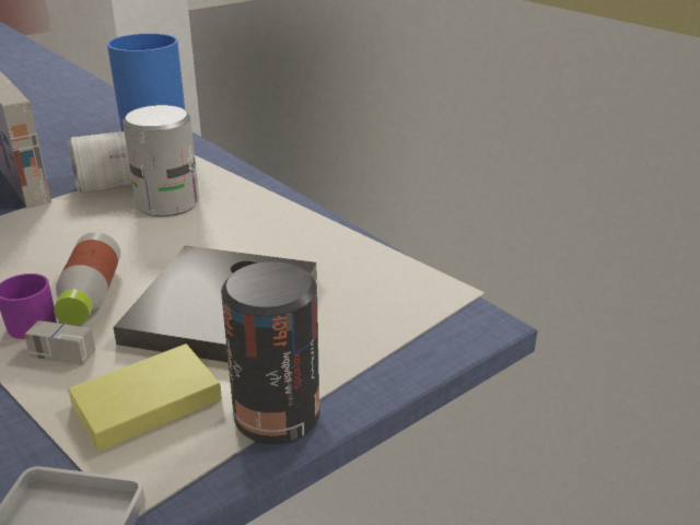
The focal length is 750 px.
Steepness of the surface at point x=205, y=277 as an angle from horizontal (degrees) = 0
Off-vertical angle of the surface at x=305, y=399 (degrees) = 0
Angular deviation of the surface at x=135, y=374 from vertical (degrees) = 90
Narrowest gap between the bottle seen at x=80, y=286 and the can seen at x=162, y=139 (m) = 0.115
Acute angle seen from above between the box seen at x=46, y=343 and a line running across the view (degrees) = 12
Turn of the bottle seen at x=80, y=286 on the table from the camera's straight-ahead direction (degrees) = 4
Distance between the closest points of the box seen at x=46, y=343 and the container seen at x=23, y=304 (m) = 0.011
